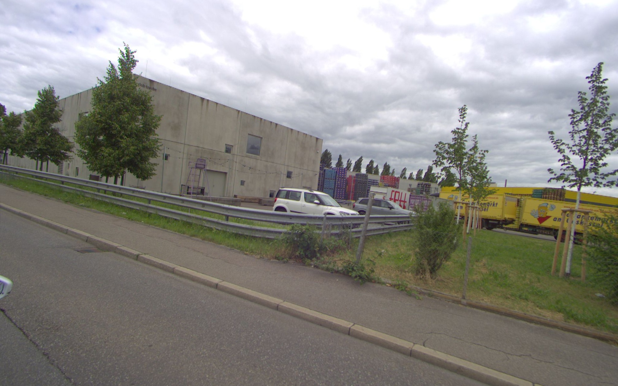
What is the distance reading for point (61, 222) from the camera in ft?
28.1

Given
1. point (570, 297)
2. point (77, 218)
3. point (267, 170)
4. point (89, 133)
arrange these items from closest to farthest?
point (570, 297)
point (77, 218)
point (89, 133)
point (267, 170)

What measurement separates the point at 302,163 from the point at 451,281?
27708 millimetres

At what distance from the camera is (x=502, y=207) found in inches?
1284

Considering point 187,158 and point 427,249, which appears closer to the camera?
point 427,249

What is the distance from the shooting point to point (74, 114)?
2830cm

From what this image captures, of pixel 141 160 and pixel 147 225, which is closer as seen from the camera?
pixel 147 225

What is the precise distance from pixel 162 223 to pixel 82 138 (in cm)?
858

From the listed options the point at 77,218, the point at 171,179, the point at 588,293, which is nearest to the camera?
the point at 588,293

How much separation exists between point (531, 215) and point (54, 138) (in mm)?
41334

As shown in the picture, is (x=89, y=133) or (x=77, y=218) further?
(x=89, y=133)

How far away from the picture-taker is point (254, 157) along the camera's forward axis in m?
28.9

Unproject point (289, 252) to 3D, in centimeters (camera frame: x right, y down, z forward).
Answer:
(-46, 108, 700)

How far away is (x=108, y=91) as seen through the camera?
14837mm

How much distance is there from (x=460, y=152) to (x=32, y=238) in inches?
505

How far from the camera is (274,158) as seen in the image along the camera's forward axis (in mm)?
30775

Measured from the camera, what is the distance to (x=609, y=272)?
21.1ft

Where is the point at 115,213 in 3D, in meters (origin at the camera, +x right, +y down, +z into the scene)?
(-6.63, 0.38, 10.81)

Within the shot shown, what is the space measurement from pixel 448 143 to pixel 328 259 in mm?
7527

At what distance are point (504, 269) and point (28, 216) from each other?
13.3m

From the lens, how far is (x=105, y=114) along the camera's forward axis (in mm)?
14470

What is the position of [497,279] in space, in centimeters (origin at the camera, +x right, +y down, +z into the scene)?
(447, 180, 761)

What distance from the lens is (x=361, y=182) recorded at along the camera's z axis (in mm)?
49243
